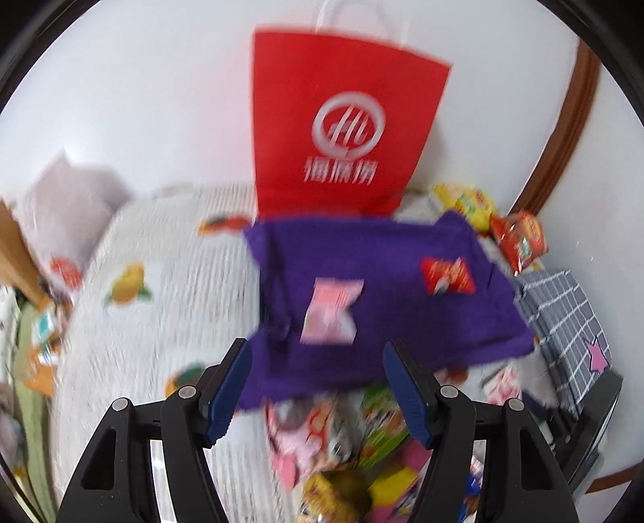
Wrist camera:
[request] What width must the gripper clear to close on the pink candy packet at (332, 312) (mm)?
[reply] 45 mm
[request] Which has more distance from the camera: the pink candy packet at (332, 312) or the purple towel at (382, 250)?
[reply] The purple towel
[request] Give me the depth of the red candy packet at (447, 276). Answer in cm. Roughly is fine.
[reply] 29 cm
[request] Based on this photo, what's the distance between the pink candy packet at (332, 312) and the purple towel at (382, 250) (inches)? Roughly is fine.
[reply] 6 in
